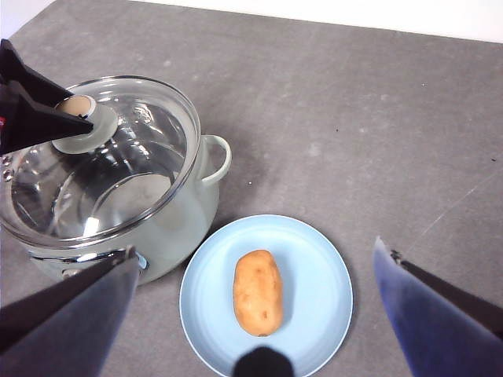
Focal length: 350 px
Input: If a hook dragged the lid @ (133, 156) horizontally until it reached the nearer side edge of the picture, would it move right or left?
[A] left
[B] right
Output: A
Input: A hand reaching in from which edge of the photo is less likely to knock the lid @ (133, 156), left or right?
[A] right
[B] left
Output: A
